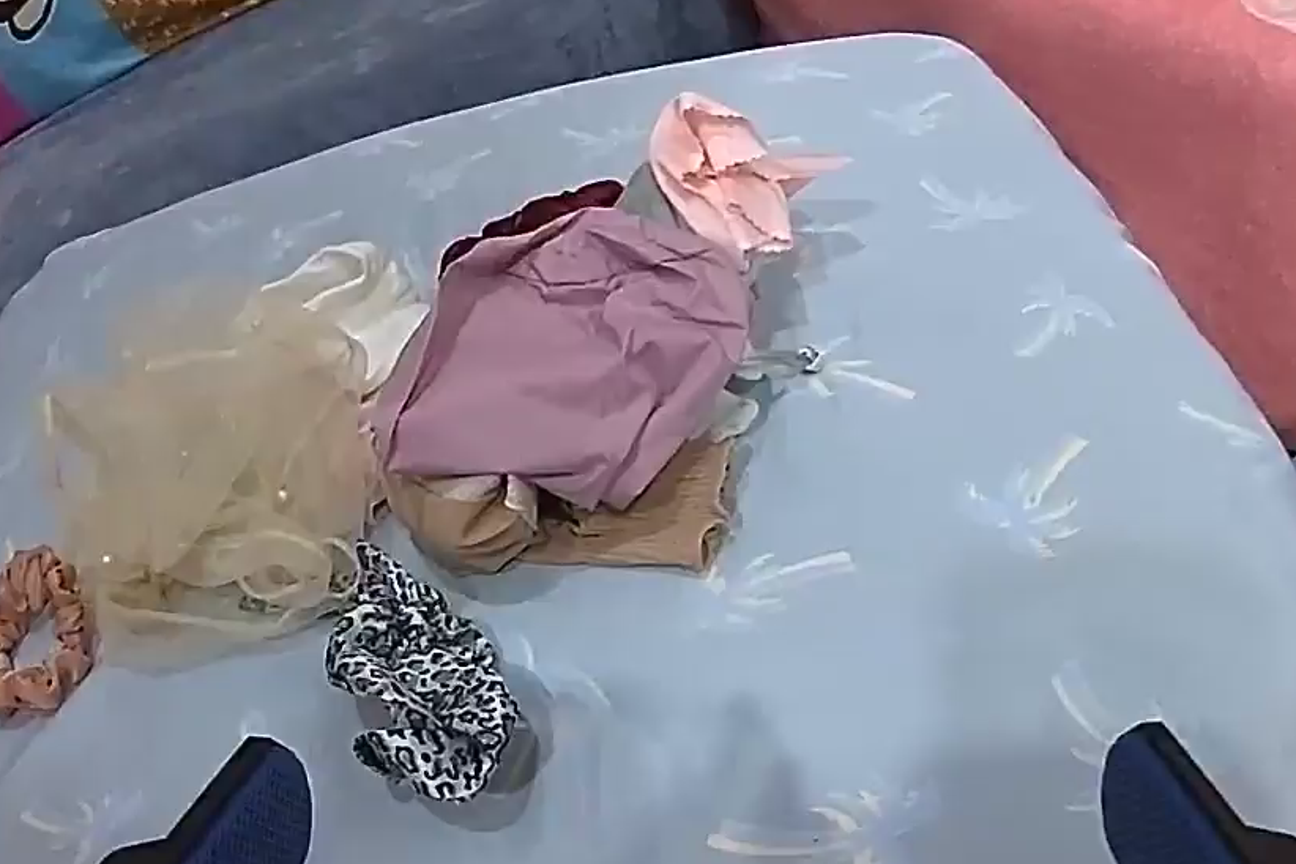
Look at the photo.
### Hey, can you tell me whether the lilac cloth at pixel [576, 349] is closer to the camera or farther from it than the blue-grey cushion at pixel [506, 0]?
closer

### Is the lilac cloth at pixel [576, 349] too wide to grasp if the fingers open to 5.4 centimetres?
yes

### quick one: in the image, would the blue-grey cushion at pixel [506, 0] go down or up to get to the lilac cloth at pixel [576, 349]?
down

